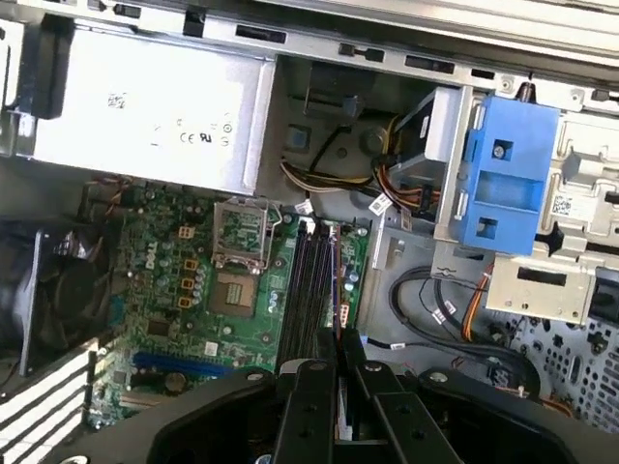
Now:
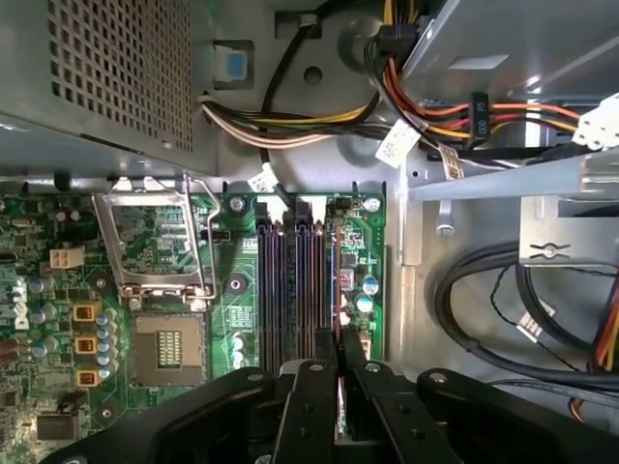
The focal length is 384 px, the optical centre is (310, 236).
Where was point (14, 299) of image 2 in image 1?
[148, 250]
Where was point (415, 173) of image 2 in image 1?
[389, 218]
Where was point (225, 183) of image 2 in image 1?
[281, 205]
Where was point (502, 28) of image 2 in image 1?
[428, 173]
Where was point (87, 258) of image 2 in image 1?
[195, 234]
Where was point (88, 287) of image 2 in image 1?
[192, 250]
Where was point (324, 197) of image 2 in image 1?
[337, 223]
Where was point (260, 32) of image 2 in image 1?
[316, 124]
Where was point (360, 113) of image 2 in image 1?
[365, 181]
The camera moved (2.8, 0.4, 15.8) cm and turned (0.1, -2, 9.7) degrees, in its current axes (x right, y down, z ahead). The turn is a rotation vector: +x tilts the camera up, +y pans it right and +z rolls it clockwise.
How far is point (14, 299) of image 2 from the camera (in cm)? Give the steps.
In image 1: (148, 250)
Lens distortion: small
Without the rotation = (148, 250) rotated by (-0.1, 2, -9.7) degrees = (168, 276)
Parallax in x = 168 - 14 = 154 px
Pixels from centre = 168 - 310 = -142 px
Depth = (focal length × move right - pixels from centre × move ahead) / parallax = (384 × 2.8 - (-142) × 15.8) / 154 = (1075.2 - (-2243.6)) / 154 = 3318.8 / 154 = 21.6 cm
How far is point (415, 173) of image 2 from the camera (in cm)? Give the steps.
In image 1: (389, 218)
Lens distortion: small
Without the rotation = (389, 218) rotated by (-0.1, 2, -9.7) degrees = (399, 204)
Parallax in y = 204 - 173 = 31 px
Pixels from centre = 204 - 236 = -32 px
Depth = (focal length × move down - pixels from centre × move ahead) / parallax = (384 × 0.4 - (-32) × 15.8) / 31 = (153.6 - (-505.6)) / 31 = 659.2 / 31 = 21.3 cm
